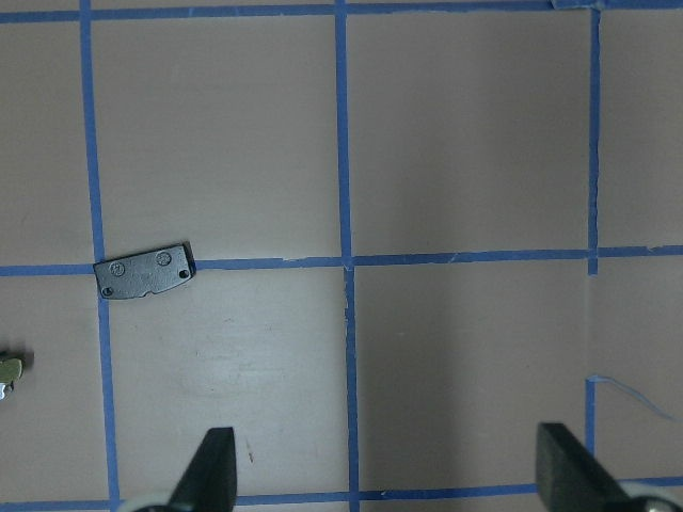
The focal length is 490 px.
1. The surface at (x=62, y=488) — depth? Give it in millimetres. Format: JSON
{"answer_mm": 495}
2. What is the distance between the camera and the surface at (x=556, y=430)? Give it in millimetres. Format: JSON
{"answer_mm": 136}
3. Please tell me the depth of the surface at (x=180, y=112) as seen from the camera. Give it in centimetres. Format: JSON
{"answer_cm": 47.1}
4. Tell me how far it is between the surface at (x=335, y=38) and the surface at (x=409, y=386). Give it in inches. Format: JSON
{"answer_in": 13.6}
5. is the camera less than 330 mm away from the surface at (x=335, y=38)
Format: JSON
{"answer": false}
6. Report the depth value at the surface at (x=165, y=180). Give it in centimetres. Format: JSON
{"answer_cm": 47.6}
